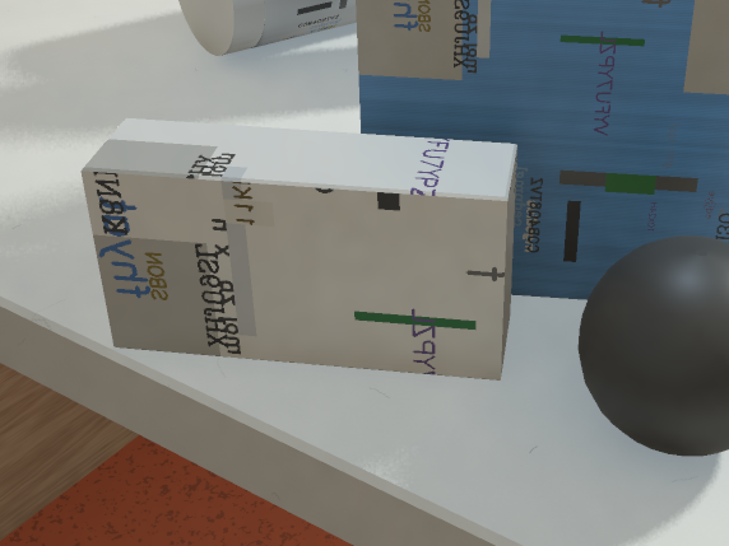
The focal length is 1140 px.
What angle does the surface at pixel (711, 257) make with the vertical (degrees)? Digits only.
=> 82
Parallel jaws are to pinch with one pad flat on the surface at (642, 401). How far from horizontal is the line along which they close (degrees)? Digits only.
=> 0
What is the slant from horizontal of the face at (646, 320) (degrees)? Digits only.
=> 50
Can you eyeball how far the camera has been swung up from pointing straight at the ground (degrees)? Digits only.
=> 56
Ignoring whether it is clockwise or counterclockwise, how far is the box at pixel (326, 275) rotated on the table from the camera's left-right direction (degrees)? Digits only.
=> 11
